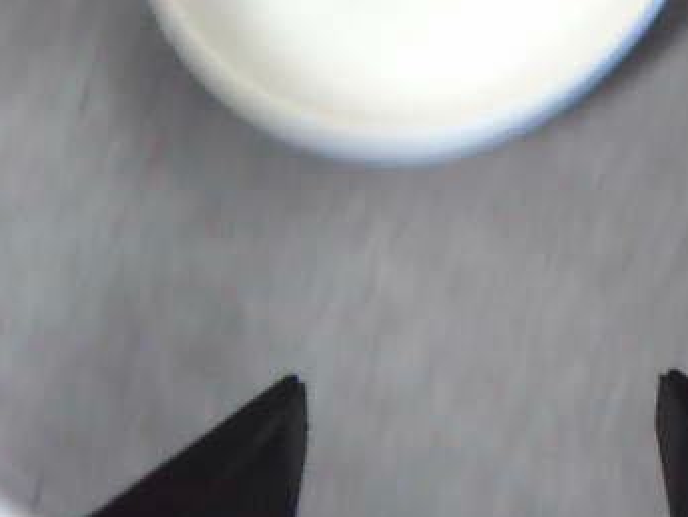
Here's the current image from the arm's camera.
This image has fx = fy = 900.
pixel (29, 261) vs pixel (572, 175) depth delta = 102 mm
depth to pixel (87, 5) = 395 mm
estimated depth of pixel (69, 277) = 383 mm
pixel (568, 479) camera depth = 285 mm
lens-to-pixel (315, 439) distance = 327 mm
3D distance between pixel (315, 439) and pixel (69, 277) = 127 mm
